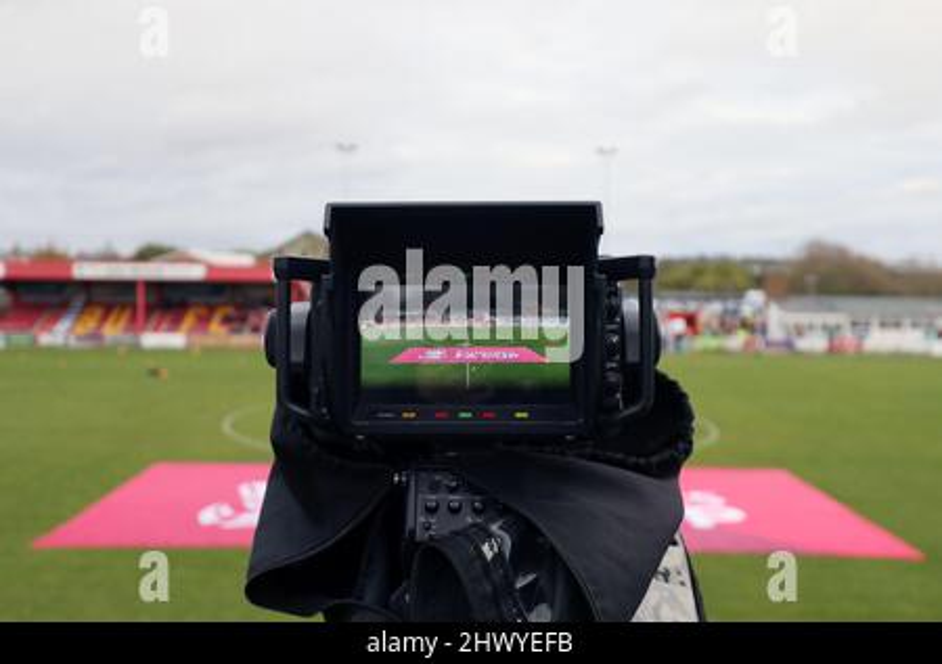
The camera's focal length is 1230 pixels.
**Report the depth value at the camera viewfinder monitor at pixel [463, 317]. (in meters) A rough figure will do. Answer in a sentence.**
The camera viewfinder monitor at pixel [463, 317] has a depth from the camera of 0.91 m.

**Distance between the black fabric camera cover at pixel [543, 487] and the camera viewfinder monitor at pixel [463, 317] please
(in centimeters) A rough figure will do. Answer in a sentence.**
The distance separating the black fabric camera cover at pixel [543, 487] and the camera viewfinder monitor at pixel [463, 317] is roughly 14 cm.

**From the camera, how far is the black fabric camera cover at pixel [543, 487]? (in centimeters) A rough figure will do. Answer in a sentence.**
Measured from the camera, the black fabric camera cover at pixel [543, 487] is 91 cm away.

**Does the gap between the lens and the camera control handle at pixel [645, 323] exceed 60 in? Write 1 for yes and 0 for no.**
0

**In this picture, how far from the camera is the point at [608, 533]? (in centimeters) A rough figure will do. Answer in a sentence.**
The point at [608, 533] is at a depth of 89 cm.

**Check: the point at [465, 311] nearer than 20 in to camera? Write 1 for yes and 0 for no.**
0

